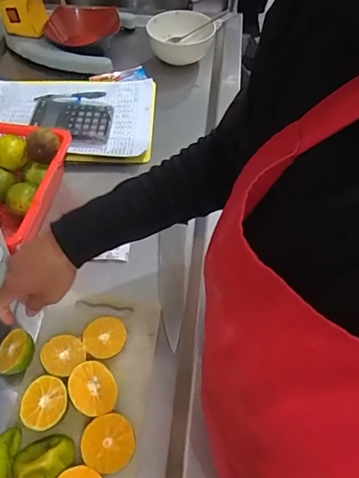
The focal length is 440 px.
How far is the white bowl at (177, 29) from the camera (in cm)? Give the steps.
Edge pixels: (145, 29), (217, 29)
Real size ≈ 15.4 cm
Size in pixels = 217 - 145 = 72 px
Depth = focal length · real size / size in pixels = 440 · 15.4 / 72 = 94.1 cm
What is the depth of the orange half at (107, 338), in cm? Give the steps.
Edge pixels: (81, 338), (127, 338)
Real size ≈ 5.5 cm
Size in pixels = 127 - 81 = 46 px
Depth = focal length · real size / size in pixels = 440 · 5.5 / 46 = 52.6 cm
